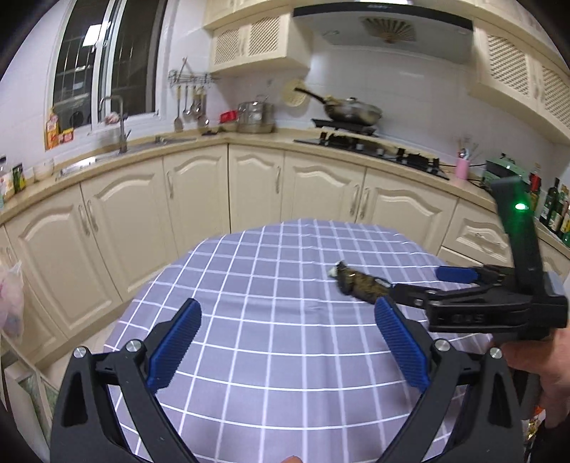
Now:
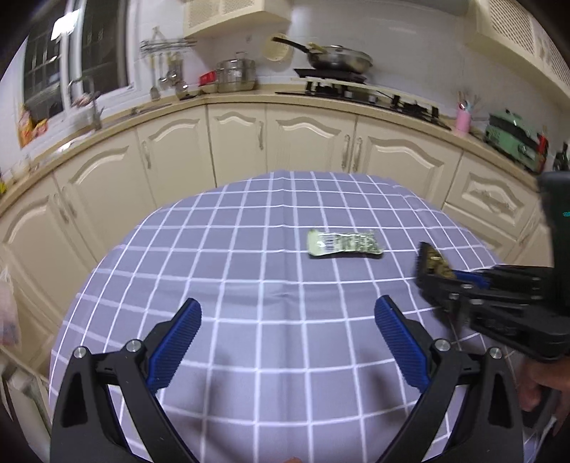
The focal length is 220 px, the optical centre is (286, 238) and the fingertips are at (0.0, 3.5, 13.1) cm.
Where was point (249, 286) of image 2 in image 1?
[293, 301]
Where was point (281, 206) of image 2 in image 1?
[310, 247]
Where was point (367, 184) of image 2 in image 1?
[374, 233]
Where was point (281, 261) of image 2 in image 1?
[314, 287]
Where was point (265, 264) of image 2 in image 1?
[303, 288]
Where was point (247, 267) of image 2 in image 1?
[290, 290]
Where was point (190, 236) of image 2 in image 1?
[239, 265]
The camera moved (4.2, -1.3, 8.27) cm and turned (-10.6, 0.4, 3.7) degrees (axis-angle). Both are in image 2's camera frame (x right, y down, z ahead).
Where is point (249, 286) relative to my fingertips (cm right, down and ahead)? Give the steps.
In image 1: (293, 301)
Lens distortion: small
With the camera's turn undone = (293, 301) rotated by (10.6, -0.4, -3.7) degrees = (294, 258)
Parallax in x = 294 - 249 = 45 px
Pixels from centre = 294 - 286 = 8 px
Depth = (focal length × move right - pixels from centre × move ahead) / parallax = (220 × 4.2 - 8 × 8.27) / 45 = (924 - 66.16) / 45 = 857.84 / 45 = 19.1 cm
Right of the camera = (x - centre x) × depth / focal length = (249 - 286) × 19.1 / 220 = -3.2 cm
Down from the camera = (y - centre y) × depth / focal length = (286 - 238) × 19.1 / 220 = 4.2 cm
From the fingertips = (right, down, depth) - fingertips = (-3.2, 4.2, 19.1) - (0.0, 3.5, 13.1) = (-3.2, 0.7, 6.0) cm
Is that point where the fingertips would close? no
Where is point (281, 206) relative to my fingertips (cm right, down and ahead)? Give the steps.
In image 1: (310, 247)
Lens distortion: small
With the camera's turn undone = (310, 247) rotated by (10.6, -0.4, -3.7) degrees = (308, 205)
Parallax in x = 308 - 281 = 27 px
Pixels from centre = 308 - 286 = 22 px
Depth = (focal length × move right - pixels from centre × move ahead) / parallax = (220 × 4.2 - 22 × 8.27) / 27 = (924 - 181.94) / 27 = 742.06 / 27 = 27.5 cm
Right of the camera = (x - centre x) × depth / focal length = (281 - 286) × 27.5 / 220 = -0.6 cm
Down from the camera = (y - centre y) × depth / focal length = (206 - 238) × 27.5 / 220 = -4.0 cm
From the fingertips = (right, down, depth) - fingertips = (-0.6, -4.0, 27.5) - (0.0, 3.5, 13.1) = (-0.6, -7.5, 14.4) cm
Is that point where the fingertips would close? no
